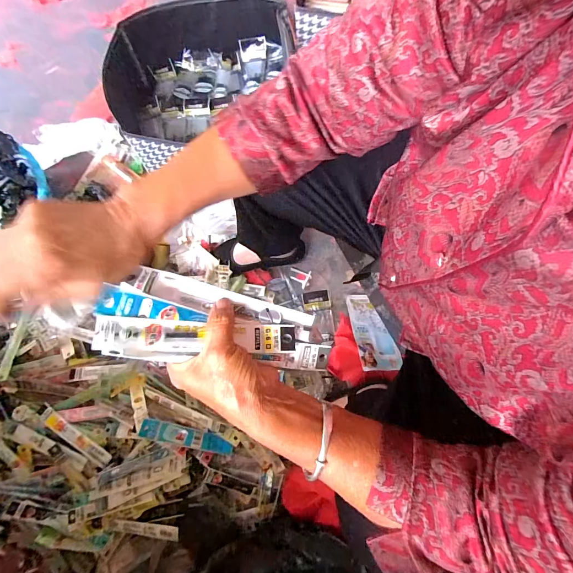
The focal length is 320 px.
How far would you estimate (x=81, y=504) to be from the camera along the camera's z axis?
60.8 centimetres

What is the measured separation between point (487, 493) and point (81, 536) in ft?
2.467

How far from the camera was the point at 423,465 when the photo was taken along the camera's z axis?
0.760ft

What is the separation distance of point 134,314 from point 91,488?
0.569 meters

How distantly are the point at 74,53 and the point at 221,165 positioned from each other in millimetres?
999

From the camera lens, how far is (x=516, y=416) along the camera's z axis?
0.211m

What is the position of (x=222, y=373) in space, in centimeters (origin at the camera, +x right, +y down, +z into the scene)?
(-4.9, 6.6, 23.8)

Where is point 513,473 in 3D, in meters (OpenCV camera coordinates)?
(0.149, 0.123, 0.206)

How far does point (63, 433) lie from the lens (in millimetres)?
622

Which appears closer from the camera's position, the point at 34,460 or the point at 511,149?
the point at 511,149

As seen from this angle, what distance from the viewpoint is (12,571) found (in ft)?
1.957

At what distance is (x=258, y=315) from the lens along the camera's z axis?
286 millimetres

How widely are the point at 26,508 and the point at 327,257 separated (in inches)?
31.47

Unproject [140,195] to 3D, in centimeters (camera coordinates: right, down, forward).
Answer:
(-11.8, -7.3, 25.6)

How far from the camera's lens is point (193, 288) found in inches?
10.86

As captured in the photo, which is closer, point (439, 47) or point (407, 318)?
point (439, 47)

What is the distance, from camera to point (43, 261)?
20.4 cm

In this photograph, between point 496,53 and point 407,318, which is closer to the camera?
point 496,53

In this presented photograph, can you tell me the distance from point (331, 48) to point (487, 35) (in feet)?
0.369

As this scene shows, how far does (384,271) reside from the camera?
32.6cm

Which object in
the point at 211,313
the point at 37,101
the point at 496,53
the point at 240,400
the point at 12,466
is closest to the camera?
the point at 496,53

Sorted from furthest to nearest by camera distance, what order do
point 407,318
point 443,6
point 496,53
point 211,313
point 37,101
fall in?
point 37,101 → point 407,318 → point 211,313 → point 443,6 → point 496,53

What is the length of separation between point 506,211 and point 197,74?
88.2 cm
